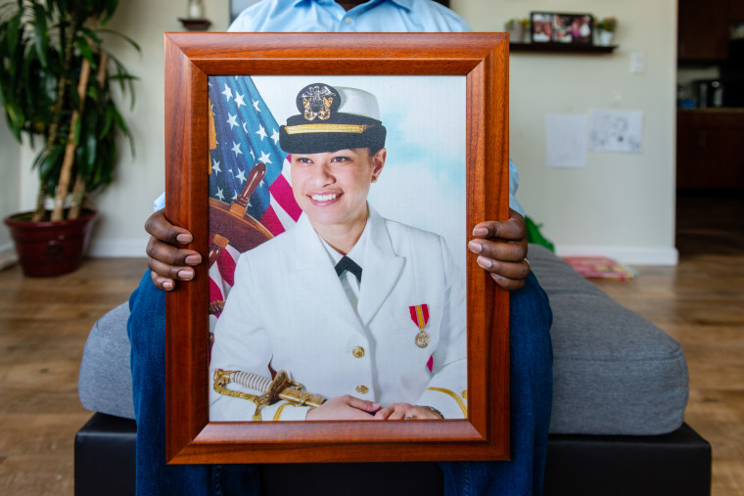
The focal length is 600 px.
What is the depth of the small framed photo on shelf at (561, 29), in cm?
360.0
